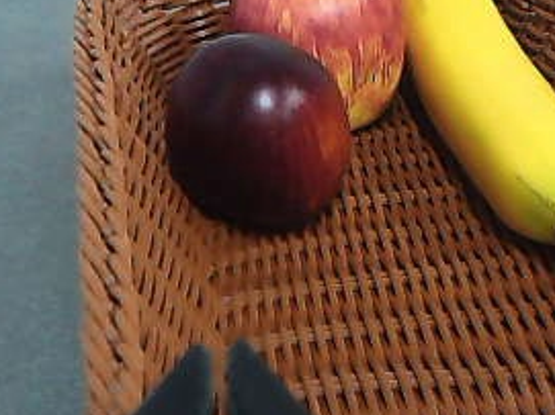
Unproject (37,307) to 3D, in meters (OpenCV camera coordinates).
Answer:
(-0.081, 0.034, 0.313)

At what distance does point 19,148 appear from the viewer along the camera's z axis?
396 mm

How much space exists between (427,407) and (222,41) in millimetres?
136

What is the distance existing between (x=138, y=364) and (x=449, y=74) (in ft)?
0.596

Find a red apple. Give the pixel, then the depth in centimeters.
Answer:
(324, 21), 33.7 centimeters

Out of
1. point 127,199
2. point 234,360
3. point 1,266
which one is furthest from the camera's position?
point 1,266

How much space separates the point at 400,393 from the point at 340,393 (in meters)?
0.017

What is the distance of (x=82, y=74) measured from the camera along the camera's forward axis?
0.317 m

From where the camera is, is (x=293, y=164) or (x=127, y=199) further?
(x=293, y=164)

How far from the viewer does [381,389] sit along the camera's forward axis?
0.273 metres

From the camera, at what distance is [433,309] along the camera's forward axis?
0.298 m

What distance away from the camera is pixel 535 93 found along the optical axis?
0.318m

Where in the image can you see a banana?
[482,66]

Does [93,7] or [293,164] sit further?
[93,7]

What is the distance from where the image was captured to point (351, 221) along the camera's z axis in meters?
0.333

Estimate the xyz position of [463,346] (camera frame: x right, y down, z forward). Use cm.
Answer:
(5.5, 4.1, 28.5)

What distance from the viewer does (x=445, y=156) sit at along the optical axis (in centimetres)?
36.0

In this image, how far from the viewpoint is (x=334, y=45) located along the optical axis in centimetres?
33.8

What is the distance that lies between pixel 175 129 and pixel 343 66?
0.070 metres

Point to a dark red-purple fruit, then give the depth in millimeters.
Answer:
(259,127), 296 millimeters
